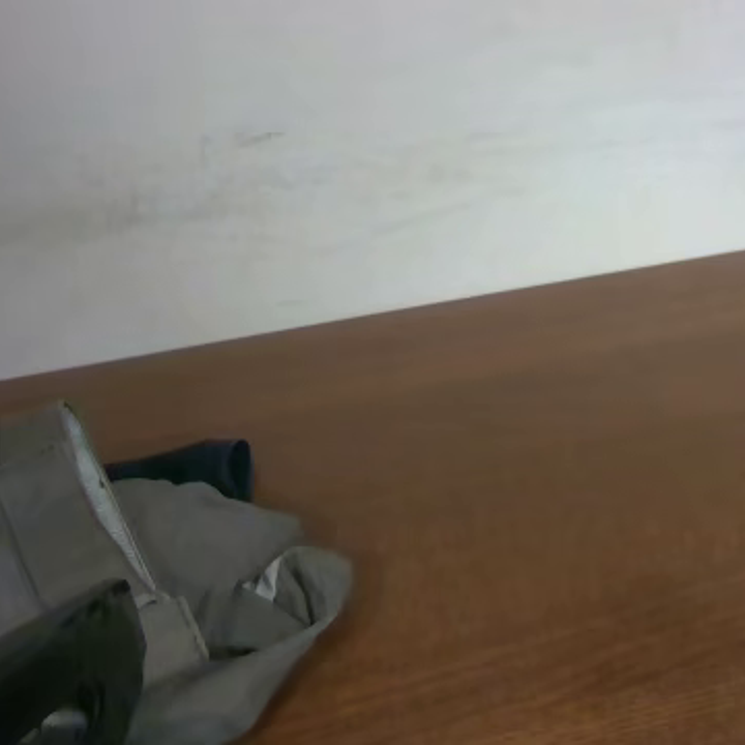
Measure the gap from the fingertips to the dark blue garment at (214,462).
Answer:
349mm
